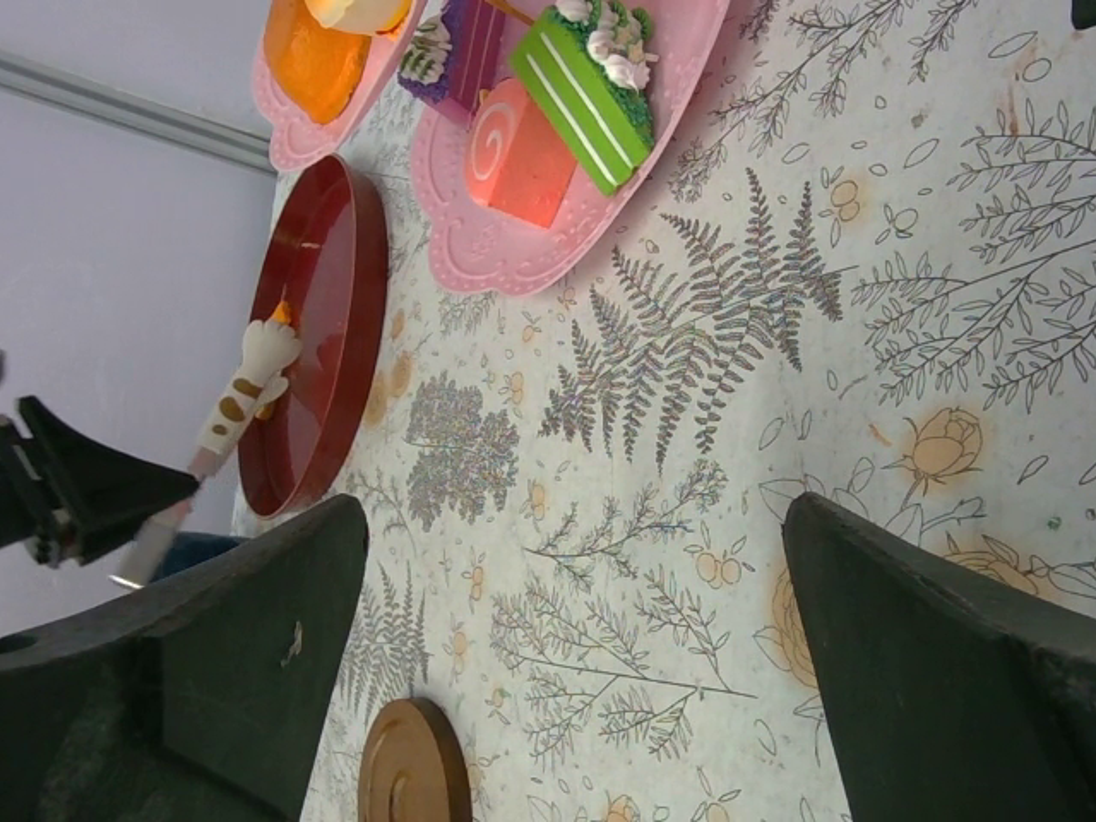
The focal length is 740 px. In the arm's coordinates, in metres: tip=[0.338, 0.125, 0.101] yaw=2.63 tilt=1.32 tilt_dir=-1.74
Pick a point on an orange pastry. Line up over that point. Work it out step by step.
Orange pastry: pixel (317, 55)
Going straight down, the gripper lands at: (855, 540)
Gap right in the picture: about -0.133 m
Gap up in the picture: about 0.194 m
Picture right, in the arm's axes = (cos(yaw), sin(yaw)) = (cos(2.63), sin(2.63)) = (-0.872, 0.490)
Picture up, in the arm's axes = (-sin(yaw), cos(yaw)) = (-0.490, -0.872)
Move = gap right * picture right + gap up * picture up = -0.133 * (-0.872, 0.490) + 0.194 * (-0.490, -0.872) = (0.021, -0.234) m
Goal = tip + move = (0.338, 0.125) + (0.021, -0.234) = (0.359, -0.109) m
Distance to move = sqrt(0.021^2 + (-0.234)^2) = 0.235 m
Lined up to begin with (within 0.02 m)? 0.235 >= 0.02, so no
